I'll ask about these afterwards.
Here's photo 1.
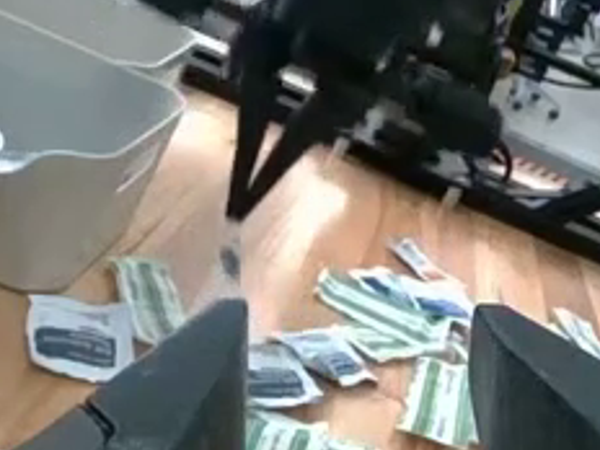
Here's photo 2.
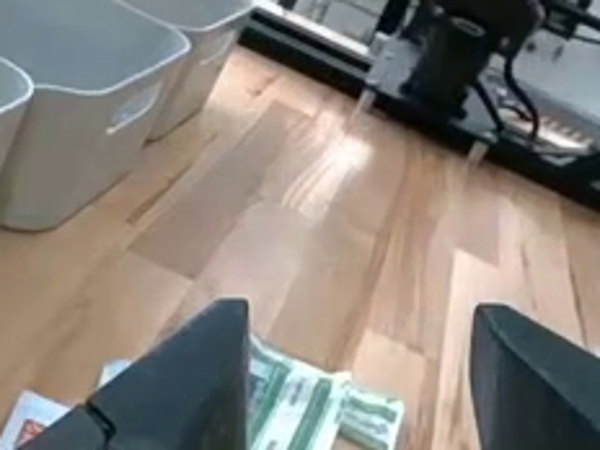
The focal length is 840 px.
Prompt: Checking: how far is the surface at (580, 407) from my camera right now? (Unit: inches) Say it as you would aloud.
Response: Three inches.

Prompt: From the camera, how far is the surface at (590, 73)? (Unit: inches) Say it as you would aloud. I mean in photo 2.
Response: One hundred inches.

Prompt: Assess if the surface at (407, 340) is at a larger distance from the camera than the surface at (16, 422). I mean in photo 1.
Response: Yes.

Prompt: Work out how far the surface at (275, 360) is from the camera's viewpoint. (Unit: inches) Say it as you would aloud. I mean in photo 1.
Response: Seventeen inches.

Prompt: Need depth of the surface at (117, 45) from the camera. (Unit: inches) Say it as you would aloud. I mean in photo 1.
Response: Twenty-three inches.

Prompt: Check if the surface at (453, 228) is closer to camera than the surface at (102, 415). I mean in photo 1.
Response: No.

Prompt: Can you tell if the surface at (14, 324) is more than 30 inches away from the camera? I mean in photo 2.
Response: No.

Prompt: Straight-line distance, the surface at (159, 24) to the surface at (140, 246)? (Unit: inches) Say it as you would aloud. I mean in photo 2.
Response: Five inches.

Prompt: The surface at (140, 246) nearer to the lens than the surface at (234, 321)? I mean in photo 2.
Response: No.

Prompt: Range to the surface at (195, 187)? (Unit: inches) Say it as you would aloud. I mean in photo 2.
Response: Twenty inches.

